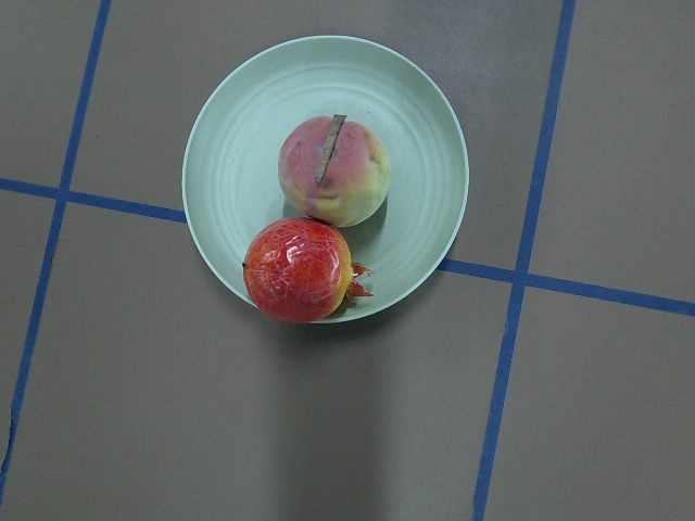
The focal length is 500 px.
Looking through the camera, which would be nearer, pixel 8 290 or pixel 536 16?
pixel 536 16

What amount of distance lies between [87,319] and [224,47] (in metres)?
0.27

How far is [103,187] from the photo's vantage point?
0.45m

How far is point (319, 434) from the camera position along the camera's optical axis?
41.4 centimetres

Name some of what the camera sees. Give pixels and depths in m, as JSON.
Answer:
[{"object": "round fruit", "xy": [298, 270], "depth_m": 0.345}]

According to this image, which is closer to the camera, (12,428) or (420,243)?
(420,243)

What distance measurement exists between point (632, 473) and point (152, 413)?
39.1cm

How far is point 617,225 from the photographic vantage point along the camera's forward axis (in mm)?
395

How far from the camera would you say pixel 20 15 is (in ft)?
1.54

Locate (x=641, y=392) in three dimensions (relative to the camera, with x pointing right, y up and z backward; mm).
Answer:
(226, -103, -386)

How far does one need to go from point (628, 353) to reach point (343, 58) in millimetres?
325

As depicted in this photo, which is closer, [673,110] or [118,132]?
[673,110]

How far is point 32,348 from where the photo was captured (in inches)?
17.68

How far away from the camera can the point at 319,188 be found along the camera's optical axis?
13.77 inches

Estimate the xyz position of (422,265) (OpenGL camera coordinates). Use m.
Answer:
(0.059, -0.005, -0.390)

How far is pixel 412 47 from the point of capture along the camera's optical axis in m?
0.42

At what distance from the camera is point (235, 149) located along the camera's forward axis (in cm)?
42.1
